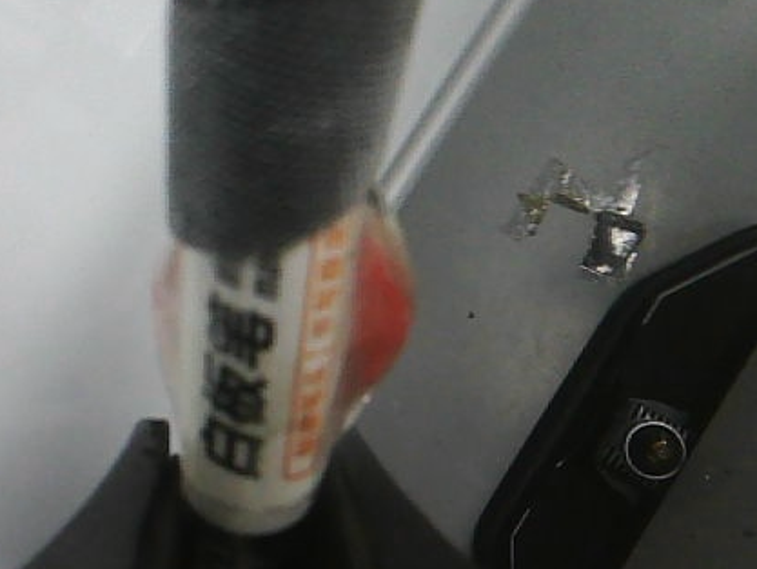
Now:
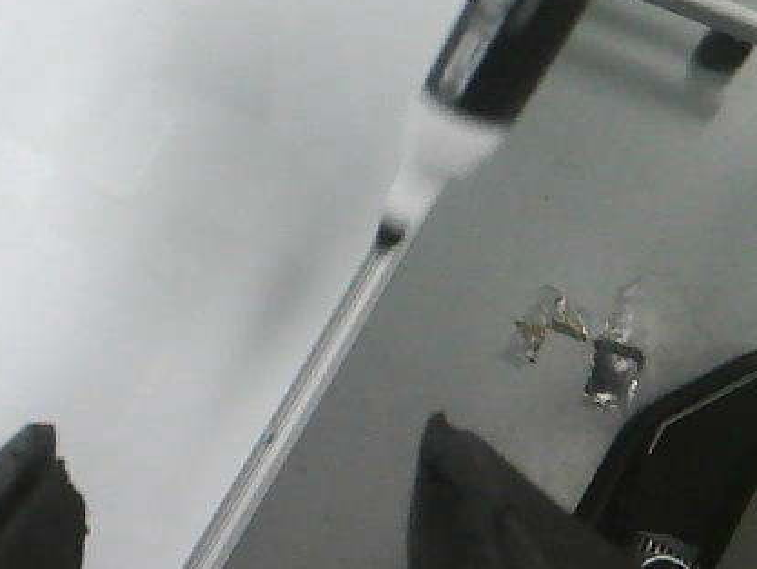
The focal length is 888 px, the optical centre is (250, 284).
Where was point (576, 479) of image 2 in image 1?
[568, 348]
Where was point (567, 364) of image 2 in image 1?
[567, 237]
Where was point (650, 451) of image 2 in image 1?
[646, 322]
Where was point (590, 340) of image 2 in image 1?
[592, 213]
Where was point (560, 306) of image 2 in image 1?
[564, 179]
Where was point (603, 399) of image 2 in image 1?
[601, 270]
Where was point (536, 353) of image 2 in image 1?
[537, 226]
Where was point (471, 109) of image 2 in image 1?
moved
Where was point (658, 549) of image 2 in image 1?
[648, 415]
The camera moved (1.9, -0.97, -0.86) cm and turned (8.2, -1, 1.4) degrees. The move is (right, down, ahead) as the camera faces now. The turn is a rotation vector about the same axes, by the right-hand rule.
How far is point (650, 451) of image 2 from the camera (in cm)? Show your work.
Match in image 1: (646, 322)
Lens distortion: small
Corrected for the turn = (646, 322) rotated by (-8.2, 1, -1.4) degrees = (674, 442)
Shift in x = 674 - 650 = 24 px
Pixels from centre = 674 - 250 = 424 px
Depth = (focal length · move right - pixels from centre · move ahead) / shift = (888 · 1.9 - 424 · (-0.86)) / 24 = (1687.2 - (-364.64)) / 24 = 2051.84 / 24 = 85.5 cm
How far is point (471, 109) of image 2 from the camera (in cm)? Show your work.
Match in image 1: it moved, so can't triangulate
Depth ≈ 13.5 cm
